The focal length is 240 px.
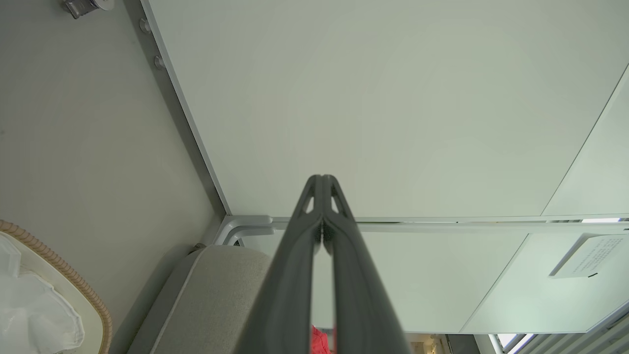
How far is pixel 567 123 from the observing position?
583 mm

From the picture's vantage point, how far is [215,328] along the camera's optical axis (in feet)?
1.671

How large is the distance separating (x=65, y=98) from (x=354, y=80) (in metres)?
0.596

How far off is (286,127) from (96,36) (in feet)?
1.529

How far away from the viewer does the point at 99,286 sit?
0.484 meters

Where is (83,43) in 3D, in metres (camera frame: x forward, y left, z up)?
(0.457, 0.468, 0.252)

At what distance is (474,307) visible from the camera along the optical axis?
118.2 centimetres

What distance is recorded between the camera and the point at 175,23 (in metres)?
0.550

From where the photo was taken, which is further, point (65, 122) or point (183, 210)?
point (183, 210)

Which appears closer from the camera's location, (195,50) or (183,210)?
(195,50)

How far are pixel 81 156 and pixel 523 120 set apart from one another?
1.008m

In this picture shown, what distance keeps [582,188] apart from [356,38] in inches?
33.03

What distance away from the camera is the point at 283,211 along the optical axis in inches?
35.76

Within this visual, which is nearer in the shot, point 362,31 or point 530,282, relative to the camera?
point 362,31

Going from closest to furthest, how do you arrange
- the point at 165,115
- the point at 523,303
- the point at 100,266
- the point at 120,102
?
the point at 100,266 → the point at 120,102 → the point at 165,115 → the point at 523,303

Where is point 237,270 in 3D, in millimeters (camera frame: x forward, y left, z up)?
(622, 203, -268)

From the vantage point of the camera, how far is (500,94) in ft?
1.847

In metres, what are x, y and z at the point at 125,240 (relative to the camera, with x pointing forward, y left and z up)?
(0.553, 0.451, -0.171)

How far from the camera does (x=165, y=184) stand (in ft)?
2.263

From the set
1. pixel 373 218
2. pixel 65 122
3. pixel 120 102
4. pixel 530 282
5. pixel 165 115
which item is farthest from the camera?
pixel 530 282

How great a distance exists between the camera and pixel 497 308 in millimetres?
1181

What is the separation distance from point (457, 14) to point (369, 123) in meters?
0.298

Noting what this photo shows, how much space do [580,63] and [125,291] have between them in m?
1.163
